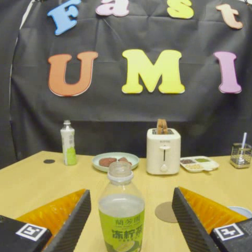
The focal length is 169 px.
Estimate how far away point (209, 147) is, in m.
0.918
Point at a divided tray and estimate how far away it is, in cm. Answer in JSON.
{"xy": [198, 163], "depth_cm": 67.2}
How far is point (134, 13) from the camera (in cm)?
90.2
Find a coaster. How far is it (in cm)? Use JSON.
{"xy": [166, 213], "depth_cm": 33.2}
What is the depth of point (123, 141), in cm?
91.6
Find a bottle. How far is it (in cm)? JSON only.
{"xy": [121, 213], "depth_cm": 16.5}
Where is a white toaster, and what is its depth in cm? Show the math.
Pixel: (162, 151)
Endpoints: (146, 151), (180, 151)
Apparent span = 180 - 146 = 34 px
Physical span ≈ 12.4 cm
Distance from the camera = focal length · physical span / apparent span = 169 · 12.4 / 34 = 61.6 cm
